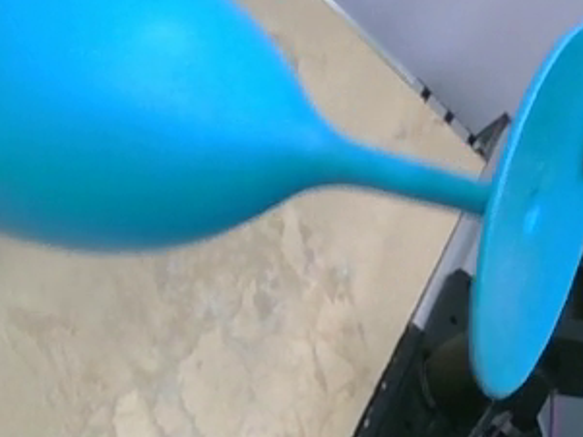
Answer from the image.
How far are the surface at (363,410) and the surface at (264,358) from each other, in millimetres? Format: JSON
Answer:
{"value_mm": 78}
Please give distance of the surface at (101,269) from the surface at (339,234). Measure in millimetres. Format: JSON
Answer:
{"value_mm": 180}
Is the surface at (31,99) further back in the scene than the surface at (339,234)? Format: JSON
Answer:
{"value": false}
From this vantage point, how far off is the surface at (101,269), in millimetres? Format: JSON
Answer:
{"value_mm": 494}
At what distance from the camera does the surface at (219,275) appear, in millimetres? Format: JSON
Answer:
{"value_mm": 535}
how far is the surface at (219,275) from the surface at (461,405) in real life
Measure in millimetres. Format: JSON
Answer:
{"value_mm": 181}
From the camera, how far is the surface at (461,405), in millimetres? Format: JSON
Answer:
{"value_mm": 544}
